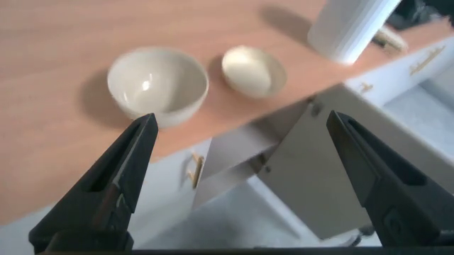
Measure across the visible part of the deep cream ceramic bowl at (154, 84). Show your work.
True size ≈ 14.0 cm
Edge pixels: (110, 69), (203, 101)
Apparent size = √((203 − 110)² + (101 − 69)²) = 98 px
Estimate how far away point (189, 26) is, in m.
0.542
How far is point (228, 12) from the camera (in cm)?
62.6
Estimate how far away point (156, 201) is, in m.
0.559
